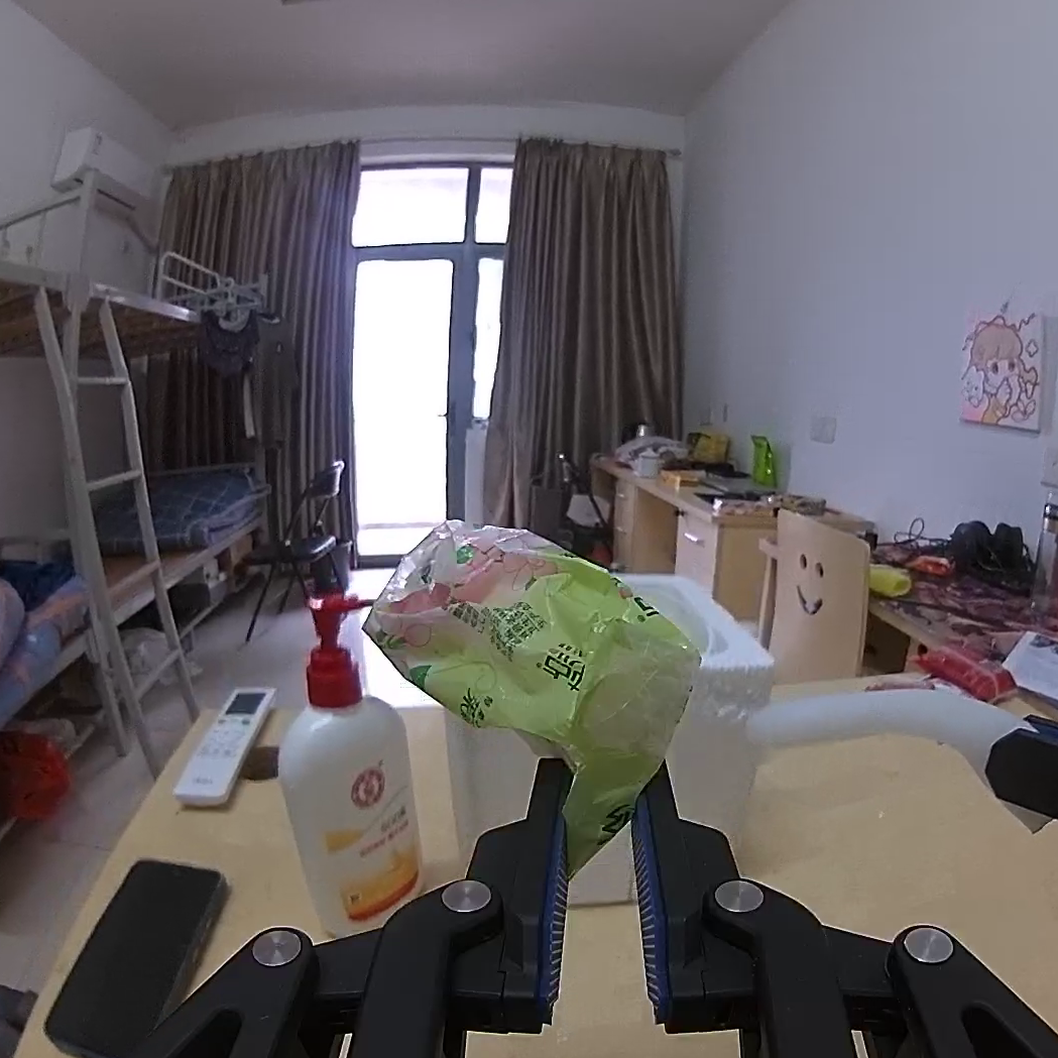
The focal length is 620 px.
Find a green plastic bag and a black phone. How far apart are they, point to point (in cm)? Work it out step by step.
Green plastic bag: at (501, 625), depth ~ 11.6 cm
Black phone: at (131, 971), depth ~ 23.1 cm
Difference across the image ~ 31.5 cm
Depth difference = 23.1 - 11.6 = 11.5 cm
Total distance = sqrt(difference across the image**2 + depth difference**2) = sqrt(31.5**2 + 11.5**2) = 33.5 cm
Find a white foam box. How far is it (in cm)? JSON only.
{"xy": [490, 767], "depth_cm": 31.2}
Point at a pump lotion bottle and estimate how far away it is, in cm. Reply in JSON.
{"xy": [344, 752], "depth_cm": 28.0}
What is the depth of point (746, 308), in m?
2.696
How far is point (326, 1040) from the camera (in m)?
0.063
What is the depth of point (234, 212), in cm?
271.5
